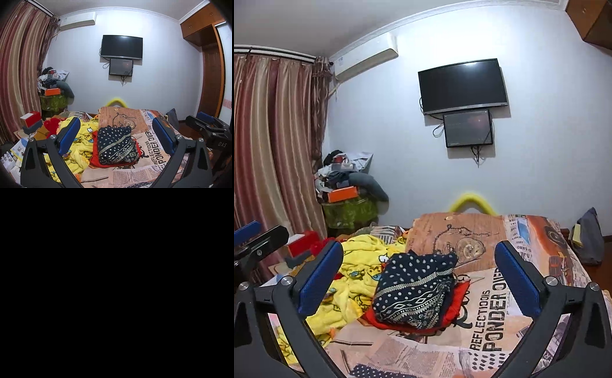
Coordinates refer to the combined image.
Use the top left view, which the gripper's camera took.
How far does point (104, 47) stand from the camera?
1.391 m

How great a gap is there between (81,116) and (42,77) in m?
1.183

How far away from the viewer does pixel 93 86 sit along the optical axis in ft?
5.209

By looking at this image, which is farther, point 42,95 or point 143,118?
point 42,95

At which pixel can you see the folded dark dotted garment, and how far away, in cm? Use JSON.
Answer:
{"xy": [117, 144], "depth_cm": 39.5}

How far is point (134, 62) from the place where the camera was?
1.497 m

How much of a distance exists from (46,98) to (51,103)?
133mm

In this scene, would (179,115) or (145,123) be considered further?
(179,115)

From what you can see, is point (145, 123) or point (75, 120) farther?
point (145, 123)

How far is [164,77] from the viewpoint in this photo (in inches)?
60.15

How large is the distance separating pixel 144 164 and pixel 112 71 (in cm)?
136.6

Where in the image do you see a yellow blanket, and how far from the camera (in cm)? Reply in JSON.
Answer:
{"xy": [81, 144], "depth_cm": 42.3}

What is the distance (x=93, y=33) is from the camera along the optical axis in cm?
140.1

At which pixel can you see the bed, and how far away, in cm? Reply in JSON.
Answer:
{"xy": [153, 146], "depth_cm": 43.3}

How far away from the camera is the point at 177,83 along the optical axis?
60.53 inches

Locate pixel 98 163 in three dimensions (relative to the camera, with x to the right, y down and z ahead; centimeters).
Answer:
(-9.2, 35.5, 33.7)

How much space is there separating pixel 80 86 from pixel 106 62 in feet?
2.155

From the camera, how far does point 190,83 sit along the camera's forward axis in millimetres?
1527

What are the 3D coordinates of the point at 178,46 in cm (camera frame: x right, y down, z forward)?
(137.9, -103.1, 139.2)

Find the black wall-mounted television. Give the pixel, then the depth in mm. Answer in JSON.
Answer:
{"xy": [121, 47], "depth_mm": 1384}

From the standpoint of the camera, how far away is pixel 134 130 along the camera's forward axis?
663mm
